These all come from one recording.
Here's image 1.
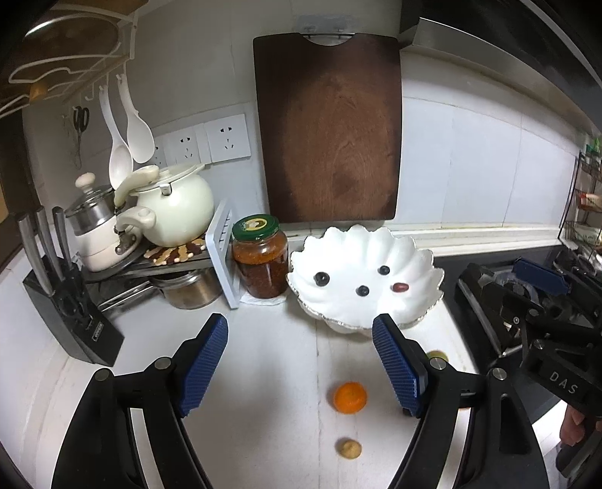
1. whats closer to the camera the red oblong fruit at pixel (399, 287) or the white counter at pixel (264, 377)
The white counter
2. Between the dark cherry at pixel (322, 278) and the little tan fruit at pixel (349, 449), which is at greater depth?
The dark cherry
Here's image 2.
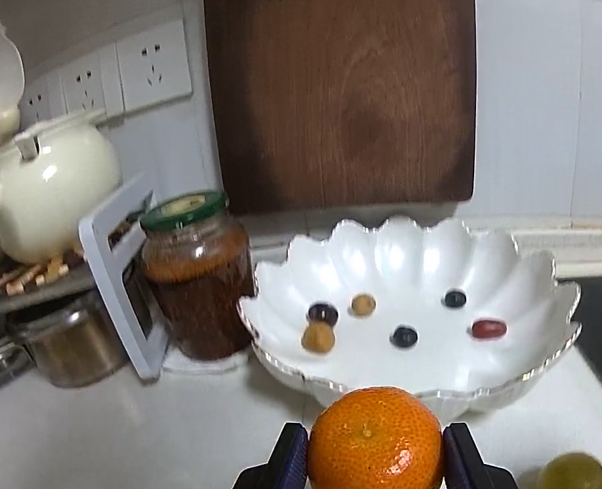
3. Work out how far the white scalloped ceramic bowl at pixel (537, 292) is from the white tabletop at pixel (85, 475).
Approx. 434 mm
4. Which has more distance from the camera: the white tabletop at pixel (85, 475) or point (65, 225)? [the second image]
Point (65, 225)
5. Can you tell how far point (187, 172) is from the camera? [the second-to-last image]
Approx. 347 mm
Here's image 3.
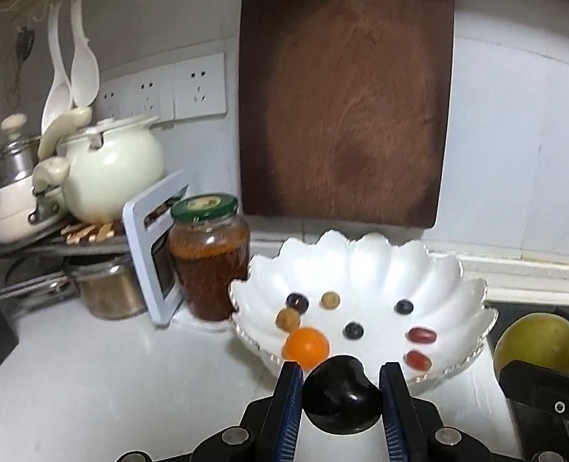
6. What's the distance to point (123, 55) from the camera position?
Approx. 472 mm
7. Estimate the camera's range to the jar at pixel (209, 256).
Approx. 379 mm
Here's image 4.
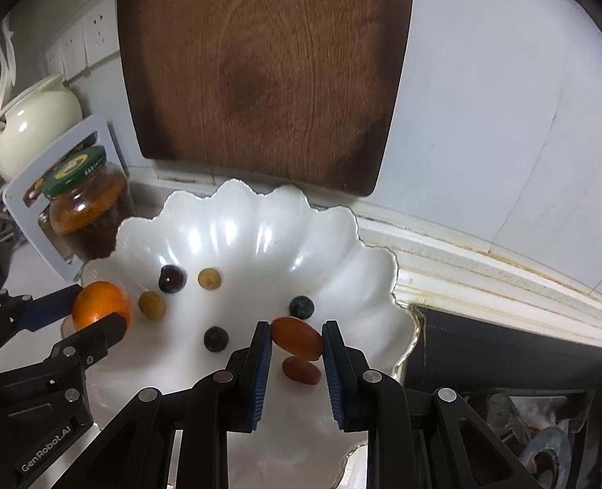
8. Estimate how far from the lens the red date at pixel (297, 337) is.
Approx. 110 mm
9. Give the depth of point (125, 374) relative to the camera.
Approx. 157 mm
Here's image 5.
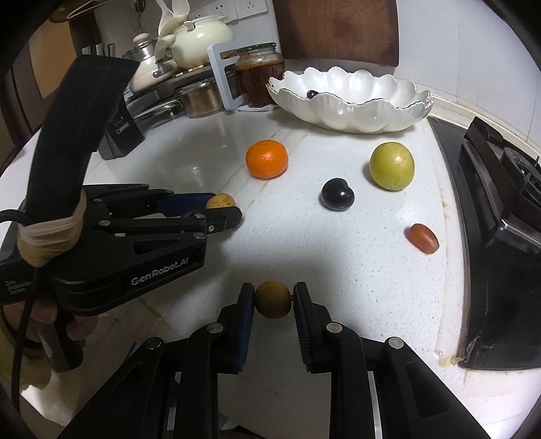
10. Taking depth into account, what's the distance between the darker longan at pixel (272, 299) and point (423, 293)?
Approx. 109 mm
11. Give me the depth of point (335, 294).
Approx. 133 mm
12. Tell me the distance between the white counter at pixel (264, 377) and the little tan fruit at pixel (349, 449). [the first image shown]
Approx. 165 mm
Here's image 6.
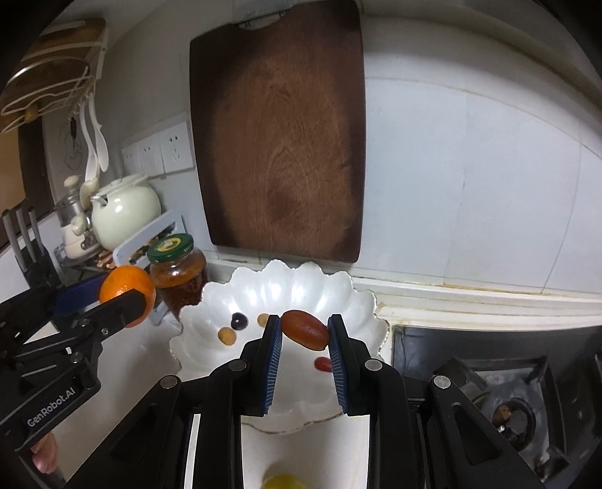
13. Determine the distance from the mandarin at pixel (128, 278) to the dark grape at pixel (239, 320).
Approx. 238 mm
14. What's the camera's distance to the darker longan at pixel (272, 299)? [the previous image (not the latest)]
Approx. 108 mm
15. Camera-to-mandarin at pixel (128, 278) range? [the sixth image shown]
Approx. 118 mm
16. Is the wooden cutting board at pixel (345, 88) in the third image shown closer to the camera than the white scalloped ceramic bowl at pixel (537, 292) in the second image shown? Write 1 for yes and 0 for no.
0
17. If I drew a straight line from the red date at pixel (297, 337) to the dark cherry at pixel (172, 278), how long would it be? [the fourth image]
Approx. 169 mm
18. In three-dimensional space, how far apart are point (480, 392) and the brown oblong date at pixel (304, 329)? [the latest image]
Approx. 248 mm
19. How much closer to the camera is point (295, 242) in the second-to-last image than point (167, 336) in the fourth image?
36 mm
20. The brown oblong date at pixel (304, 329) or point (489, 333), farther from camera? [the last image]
Point (489, 333)
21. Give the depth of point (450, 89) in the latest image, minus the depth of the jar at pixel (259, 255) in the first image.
-188 mm
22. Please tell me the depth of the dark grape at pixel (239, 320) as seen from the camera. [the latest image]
Approx. 341 mm
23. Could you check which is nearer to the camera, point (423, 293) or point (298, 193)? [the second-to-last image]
Point (423, 293)
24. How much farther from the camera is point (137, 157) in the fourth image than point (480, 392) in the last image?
121 mm
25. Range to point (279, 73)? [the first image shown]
Approx. 331 mm
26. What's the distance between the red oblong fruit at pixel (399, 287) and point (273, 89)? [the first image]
Approx. 430 mm
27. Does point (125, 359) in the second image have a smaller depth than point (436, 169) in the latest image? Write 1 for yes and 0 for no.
0
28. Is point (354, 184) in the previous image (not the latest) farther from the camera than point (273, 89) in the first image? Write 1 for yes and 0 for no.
0
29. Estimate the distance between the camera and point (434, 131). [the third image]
Approx. 382 mm
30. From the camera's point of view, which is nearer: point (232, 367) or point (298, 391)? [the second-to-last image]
Point (232, 367)
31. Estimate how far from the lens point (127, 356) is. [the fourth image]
Approx. 171 mm
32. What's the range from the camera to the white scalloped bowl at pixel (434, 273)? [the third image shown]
Approx. 414 mm
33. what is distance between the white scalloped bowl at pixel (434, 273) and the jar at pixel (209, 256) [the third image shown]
Approx. 281 mm
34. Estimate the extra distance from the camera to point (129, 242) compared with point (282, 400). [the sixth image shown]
Approx. 45 mm
